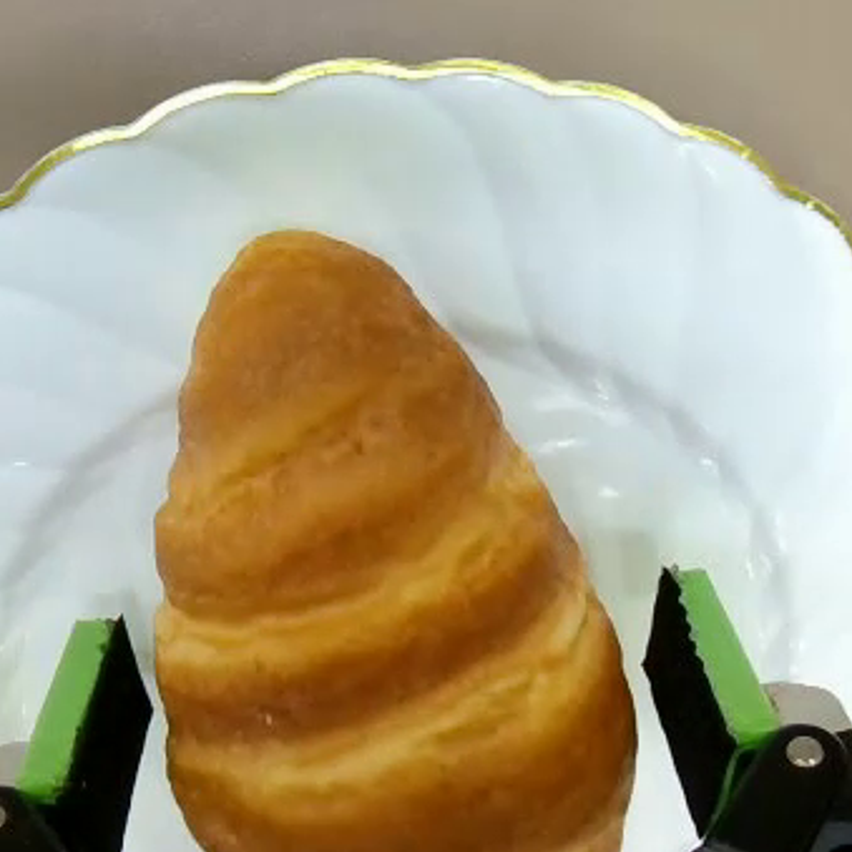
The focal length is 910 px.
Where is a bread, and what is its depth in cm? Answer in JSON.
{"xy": [398, 697], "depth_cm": 10.6}
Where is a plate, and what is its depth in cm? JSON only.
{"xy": [727, 403], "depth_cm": 13.4}
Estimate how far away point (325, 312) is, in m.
0.11
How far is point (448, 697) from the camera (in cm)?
10.6
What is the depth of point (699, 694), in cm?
10.9
